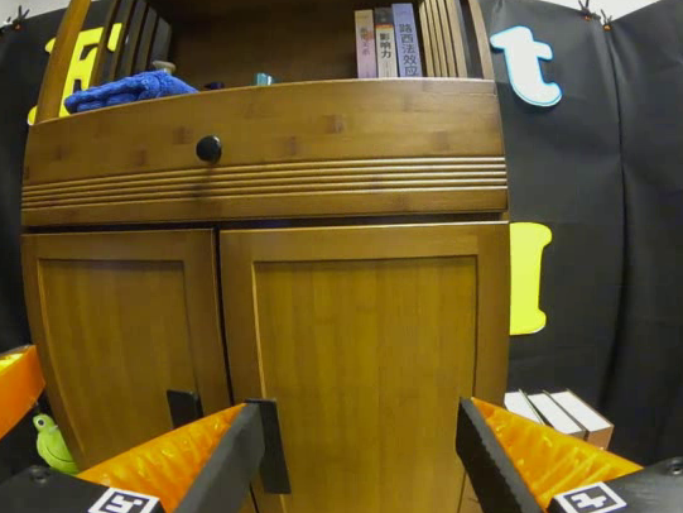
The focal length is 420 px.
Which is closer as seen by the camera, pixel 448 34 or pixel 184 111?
pixel 184 111

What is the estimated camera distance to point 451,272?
1.177ft

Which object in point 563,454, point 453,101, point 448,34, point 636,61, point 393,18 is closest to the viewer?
point 563,454

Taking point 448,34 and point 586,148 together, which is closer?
point 448,34

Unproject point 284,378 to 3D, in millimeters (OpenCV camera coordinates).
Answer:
(-56, 136, 378)

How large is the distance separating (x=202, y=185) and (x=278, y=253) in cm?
10.8

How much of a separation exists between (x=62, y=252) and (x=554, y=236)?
3.386 ft

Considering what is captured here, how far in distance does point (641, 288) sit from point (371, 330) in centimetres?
94.1

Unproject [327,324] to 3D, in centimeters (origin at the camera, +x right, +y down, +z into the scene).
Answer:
(-1.3, 7.2, 37.1)

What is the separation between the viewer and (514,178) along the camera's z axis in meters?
0.939

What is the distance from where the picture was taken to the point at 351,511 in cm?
38.8

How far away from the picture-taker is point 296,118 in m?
0.367

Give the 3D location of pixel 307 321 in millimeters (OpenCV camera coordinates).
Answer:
(-32, 69, 372)

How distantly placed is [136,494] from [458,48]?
573 mm

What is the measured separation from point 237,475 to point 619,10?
1.683 metres

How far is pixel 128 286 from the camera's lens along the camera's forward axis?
1.253 feet

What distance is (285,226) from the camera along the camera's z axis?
373 millimetres

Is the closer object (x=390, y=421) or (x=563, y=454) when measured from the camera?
(x=563, y=454)

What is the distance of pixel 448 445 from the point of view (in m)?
0.372

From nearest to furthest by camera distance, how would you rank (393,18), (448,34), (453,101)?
(453,101)
(448,34)
(393,18)

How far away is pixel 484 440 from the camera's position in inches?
4.48

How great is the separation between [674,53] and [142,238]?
132.9cm

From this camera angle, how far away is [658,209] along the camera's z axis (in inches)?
32.73
